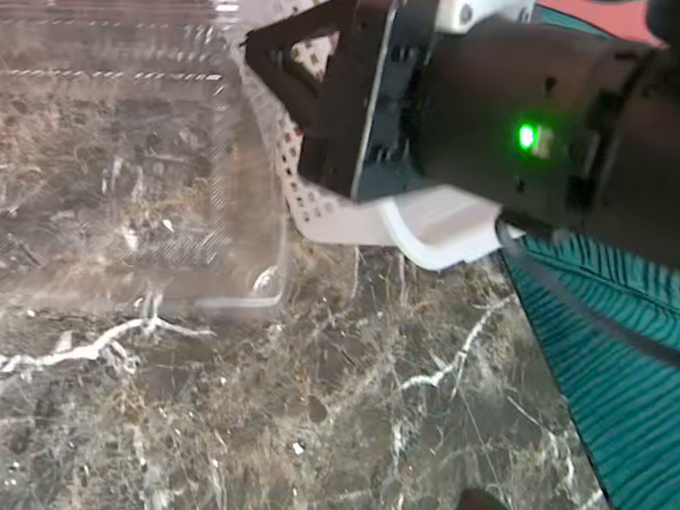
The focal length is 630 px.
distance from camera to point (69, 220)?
34.6 centimeters

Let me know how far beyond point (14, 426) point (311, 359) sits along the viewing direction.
16.8 centimeters

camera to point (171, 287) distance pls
39.1 centimeters

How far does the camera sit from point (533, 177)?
20.3 centimeters

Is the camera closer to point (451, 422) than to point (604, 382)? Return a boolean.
true

